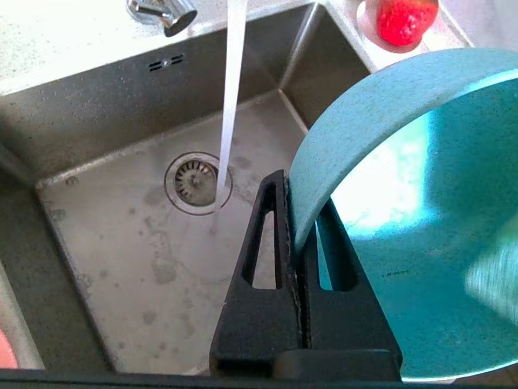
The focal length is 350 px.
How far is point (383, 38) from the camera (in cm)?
50.1
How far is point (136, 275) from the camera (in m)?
0.54
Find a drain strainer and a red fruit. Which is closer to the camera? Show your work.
Drain strainer: pixel (196, 184), depth ≈ 61.2 cm
Red fruit: pixel (404, 19), depth ≈ 46.8 cm
Depths: 46.8 < 61.2
Closer: red fruit
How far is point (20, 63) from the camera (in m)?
0.39
